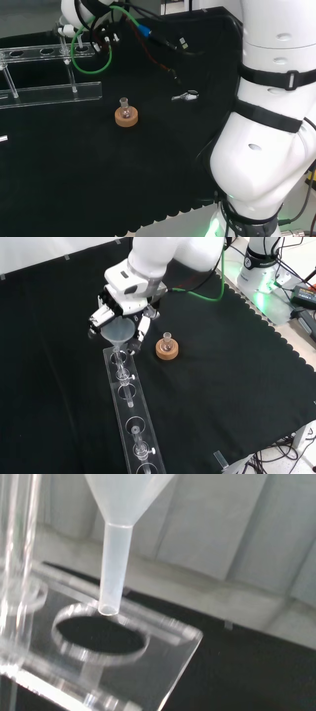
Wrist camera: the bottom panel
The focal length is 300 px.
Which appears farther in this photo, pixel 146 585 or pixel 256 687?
pixel 146 585

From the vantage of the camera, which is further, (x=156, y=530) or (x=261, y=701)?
(x=156, y=530)

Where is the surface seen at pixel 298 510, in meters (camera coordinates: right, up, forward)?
(0.399, 0.240, 0.877)

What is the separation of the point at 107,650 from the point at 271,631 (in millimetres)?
778

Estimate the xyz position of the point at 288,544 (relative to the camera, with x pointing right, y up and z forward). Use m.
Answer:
(0.393, 0.148, 0.925)

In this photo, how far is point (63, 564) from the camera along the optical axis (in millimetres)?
1135

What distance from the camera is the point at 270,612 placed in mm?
1042

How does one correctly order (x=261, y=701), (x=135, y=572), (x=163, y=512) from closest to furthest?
(x=261, y=701) < (x=163, y=512) < (x=135, y=572)

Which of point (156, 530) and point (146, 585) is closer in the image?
point (156, 530)

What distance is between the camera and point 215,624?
645mm

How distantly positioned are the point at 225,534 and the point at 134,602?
0.434m

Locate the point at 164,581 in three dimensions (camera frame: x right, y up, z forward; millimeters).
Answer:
(19, 43, 1080)

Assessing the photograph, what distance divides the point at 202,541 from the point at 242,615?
313 mm

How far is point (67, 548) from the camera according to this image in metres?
1.101

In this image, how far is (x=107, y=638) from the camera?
1.587 feet

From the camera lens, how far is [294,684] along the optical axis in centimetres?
51.3

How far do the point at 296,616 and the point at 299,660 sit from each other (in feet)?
1.553

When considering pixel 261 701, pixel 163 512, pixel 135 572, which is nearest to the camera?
pixel 261 701

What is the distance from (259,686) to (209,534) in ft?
1.855

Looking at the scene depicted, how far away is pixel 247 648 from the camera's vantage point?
584mm

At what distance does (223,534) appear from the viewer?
3.048 ft

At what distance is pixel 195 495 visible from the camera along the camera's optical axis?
90.0 cm

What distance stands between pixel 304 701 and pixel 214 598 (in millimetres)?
614
